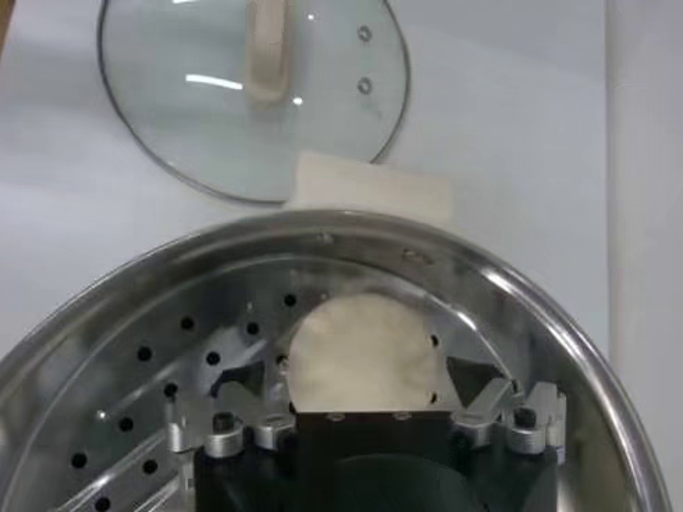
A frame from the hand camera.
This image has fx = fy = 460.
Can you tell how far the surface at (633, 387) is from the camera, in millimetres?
448
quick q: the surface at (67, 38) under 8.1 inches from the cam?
No
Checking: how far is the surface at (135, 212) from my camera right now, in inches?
15.0
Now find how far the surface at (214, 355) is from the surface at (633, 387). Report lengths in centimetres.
41.3
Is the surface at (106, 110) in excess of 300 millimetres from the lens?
Yes
